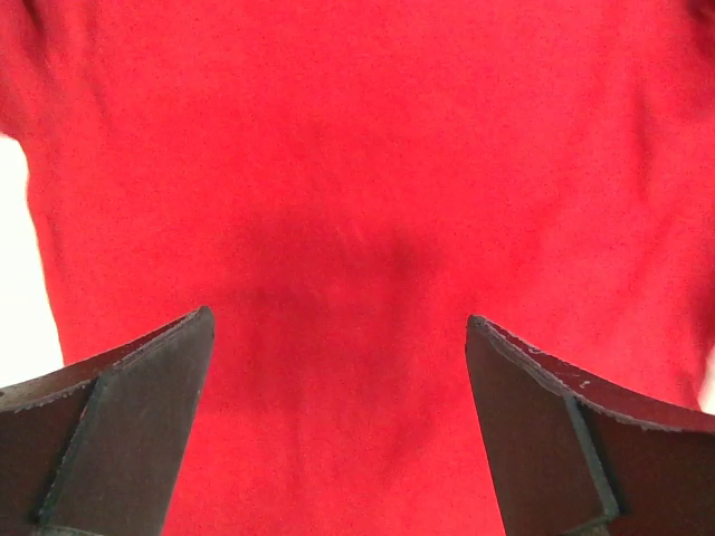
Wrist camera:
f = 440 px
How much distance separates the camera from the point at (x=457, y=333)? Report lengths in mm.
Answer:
about 296 mm
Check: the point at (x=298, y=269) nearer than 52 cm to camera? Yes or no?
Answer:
yes
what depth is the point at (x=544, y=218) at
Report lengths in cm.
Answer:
about 31.0 cm
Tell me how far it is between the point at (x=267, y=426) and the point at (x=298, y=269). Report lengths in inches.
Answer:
about 3.8 in
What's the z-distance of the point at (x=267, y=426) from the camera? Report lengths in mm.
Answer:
about 262 mm
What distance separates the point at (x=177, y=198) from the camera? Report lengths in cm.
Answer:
about 23.0 cm
